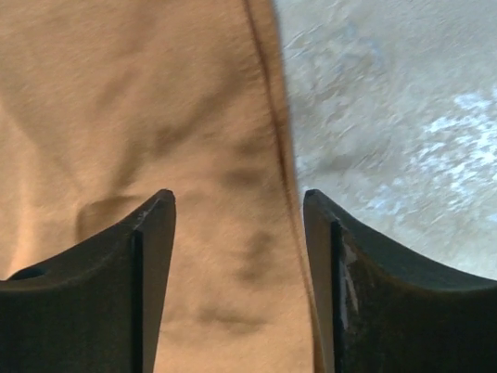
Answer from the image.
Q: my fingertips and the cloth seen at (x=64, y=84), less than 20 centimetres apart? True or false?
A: True.
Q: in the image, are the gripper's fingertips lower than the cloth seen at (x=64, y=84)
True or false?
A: True.
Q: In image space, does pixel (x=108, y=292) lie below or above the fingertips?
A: Below.
